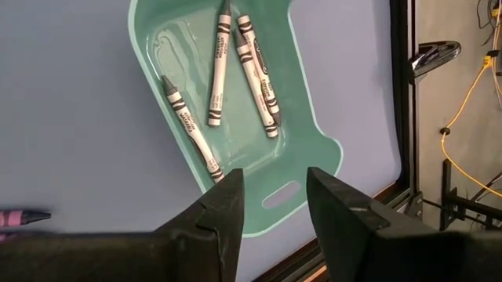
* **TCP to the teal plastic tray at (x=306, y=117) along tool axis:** 102 millimeters.
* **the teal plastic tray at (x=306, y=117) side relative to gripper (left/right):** Right.
